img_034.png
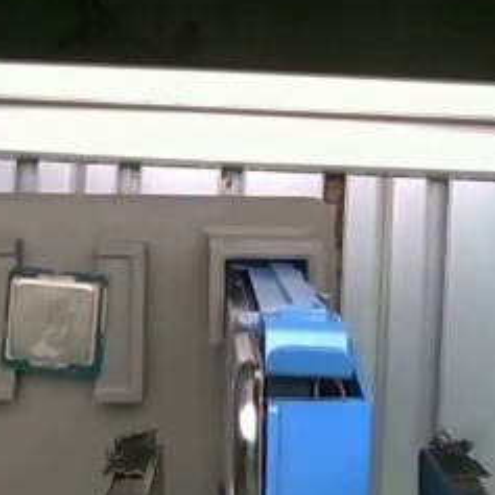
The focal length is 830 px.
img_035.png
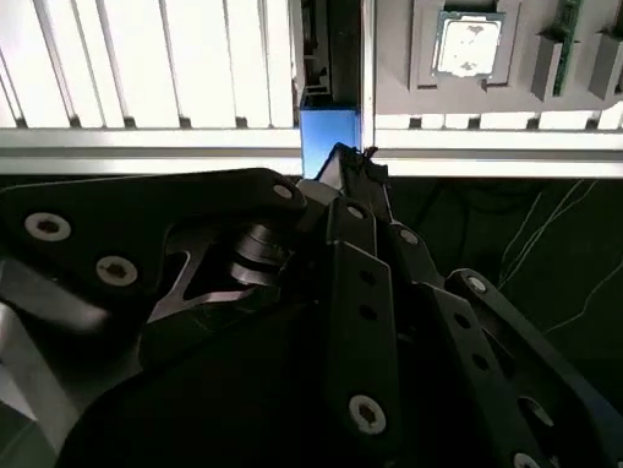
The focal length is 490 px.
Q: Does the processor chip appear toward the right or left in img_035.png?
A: right
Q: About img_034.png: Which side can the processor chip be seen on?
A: left
